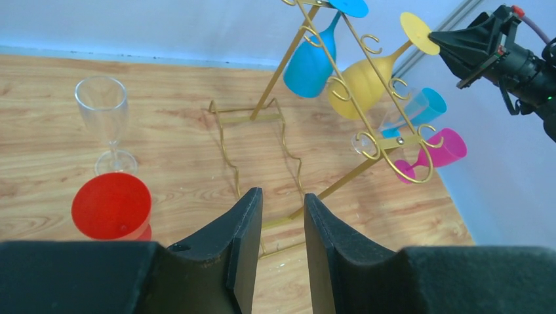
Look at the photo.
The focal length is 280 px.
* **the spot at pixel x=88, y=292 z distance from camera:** 0.030m
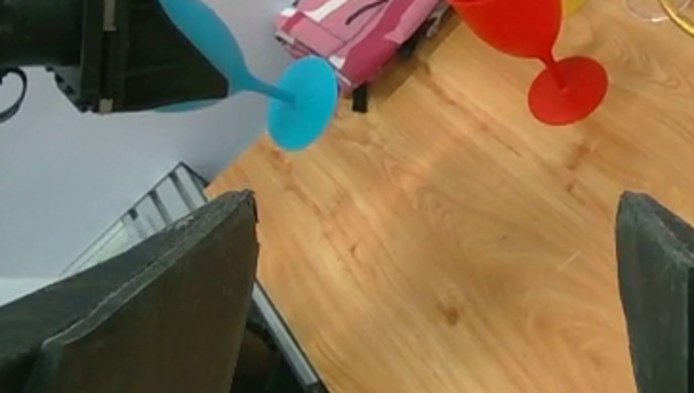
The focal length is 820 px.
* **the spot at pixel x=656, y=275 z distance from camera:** 0.112m
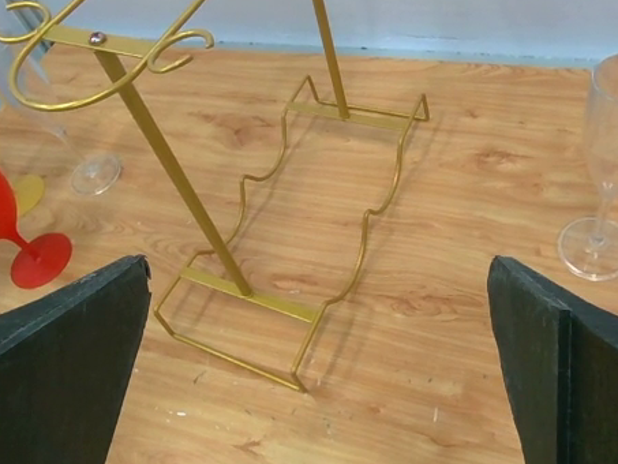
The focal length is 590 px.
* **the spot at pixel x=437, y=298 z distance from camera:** 0.543m
